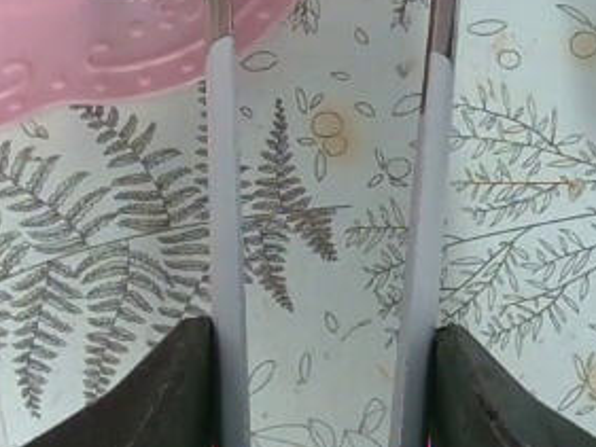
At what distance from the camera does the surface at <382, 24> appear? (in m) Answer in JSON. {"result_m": 0.267}
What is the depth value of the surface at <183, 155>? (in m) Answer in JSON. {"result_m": 0.269}
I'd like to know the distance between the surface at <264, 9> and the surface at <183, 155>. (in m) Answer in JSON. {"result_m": 0.049}
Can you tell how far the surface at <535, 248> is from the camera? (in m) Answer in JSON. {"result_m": 0.265}
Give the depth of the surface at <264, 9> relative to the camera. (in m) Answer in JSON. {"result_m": 0.251}
